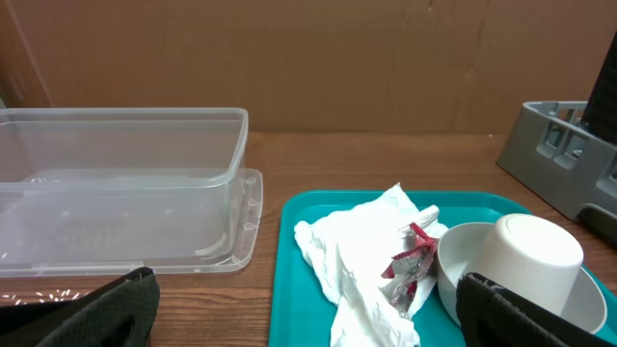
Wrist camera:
Measured along the approach axis, the fingertips are short of the teal tray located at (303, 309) by 0.120 meters.
From the hand camera's perspective, the teal tray is offset from the gripper centerline by 0.151 meters down.
For the fingertips to be even with the white cup, the arm must advance 0.098 meters.
The side-to-side move that centers the gripper on the teal tray is 0.006 meters to the left.
Relative to the gripper, the white cup is on the right.
